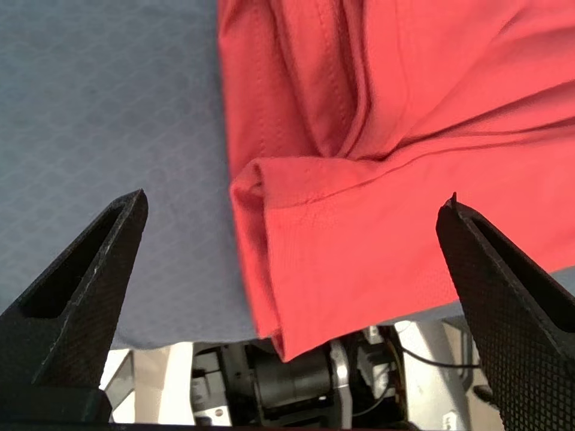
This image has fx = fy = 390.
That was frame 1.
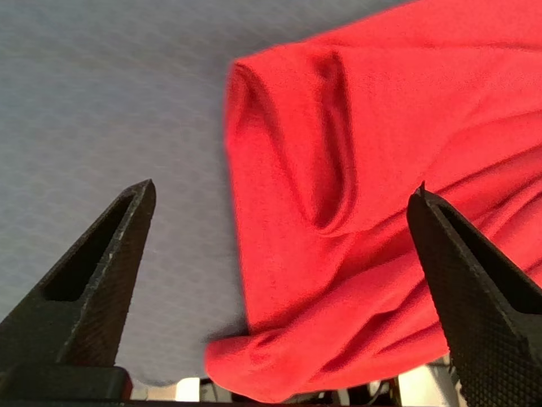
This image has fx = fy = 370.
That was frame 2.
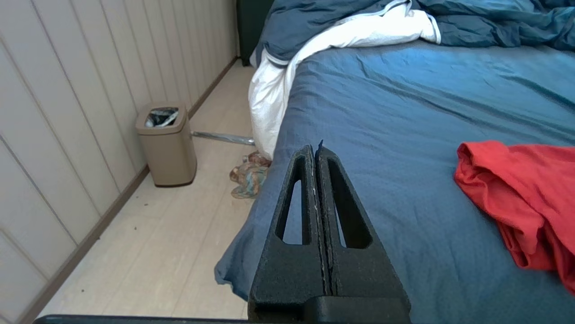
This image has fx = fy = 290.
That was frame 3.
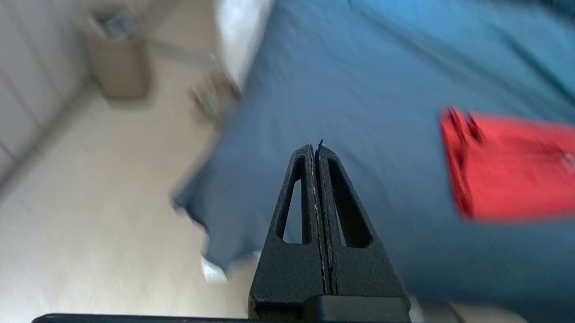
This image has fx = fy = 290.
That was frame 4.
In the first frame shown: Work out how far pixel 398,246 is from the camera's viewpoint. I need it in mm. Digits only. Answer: 182
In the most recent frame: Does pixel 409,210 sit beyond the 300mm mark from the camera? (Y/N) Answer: Y
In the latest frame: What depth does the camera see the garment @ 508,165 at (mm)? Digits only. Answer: 437
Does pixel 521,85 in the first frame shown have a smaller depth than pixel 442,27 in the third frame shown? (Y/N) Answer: Y
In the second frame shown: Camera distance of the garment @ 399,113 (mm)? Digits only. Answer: 154
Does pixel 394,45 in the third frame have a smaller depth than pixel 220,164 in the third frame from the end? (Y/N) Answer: N
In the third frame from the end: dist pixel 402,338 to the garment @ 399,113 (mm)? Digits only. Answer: 111
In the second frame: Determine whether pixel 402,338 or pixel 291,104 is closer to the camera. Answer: pixel 291,104
